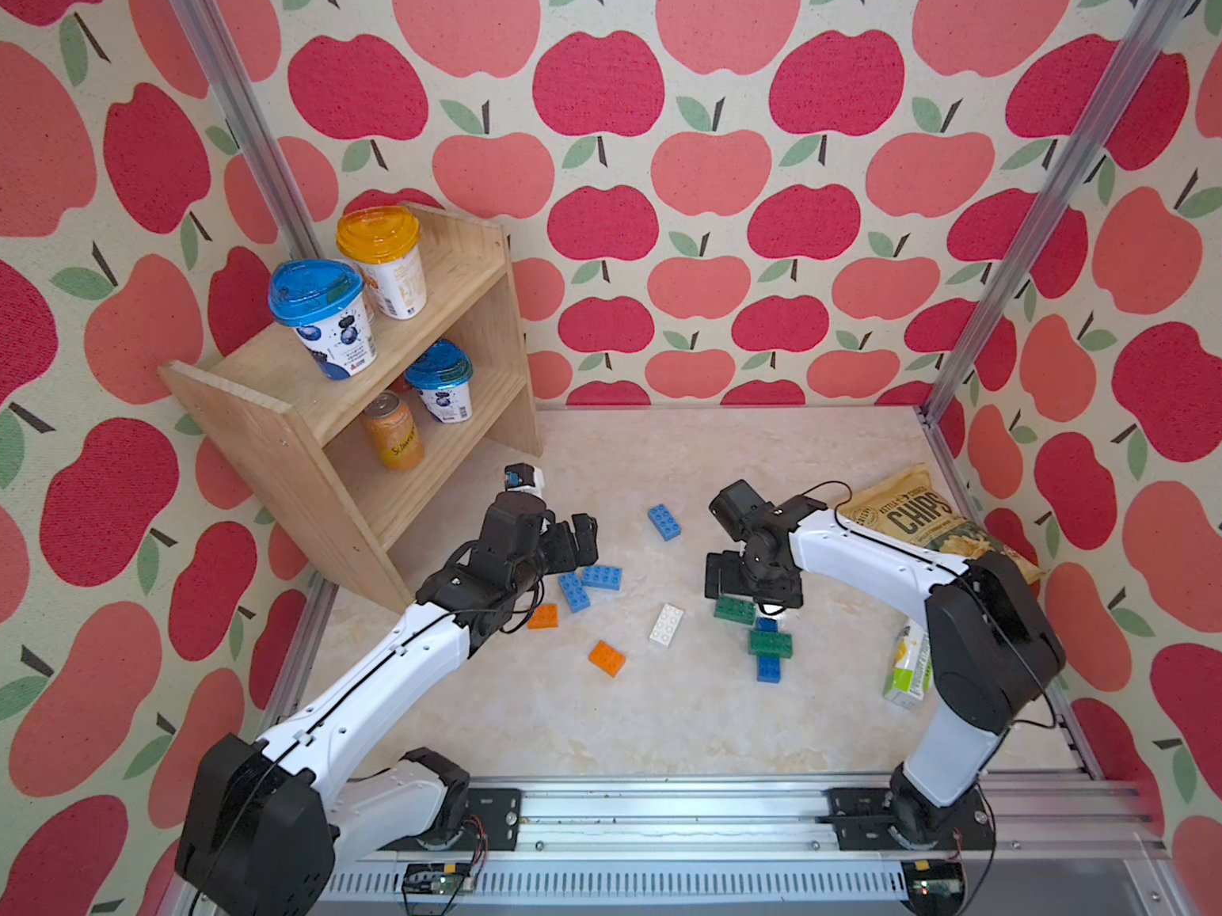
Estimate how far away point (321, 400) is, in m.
0.65
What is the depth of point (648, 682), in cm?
87.9
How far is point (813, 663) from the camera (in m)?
0.90
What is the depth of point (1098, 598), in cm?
82.8
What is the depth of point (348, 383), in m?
0.67
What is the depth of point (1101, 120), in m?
0.81
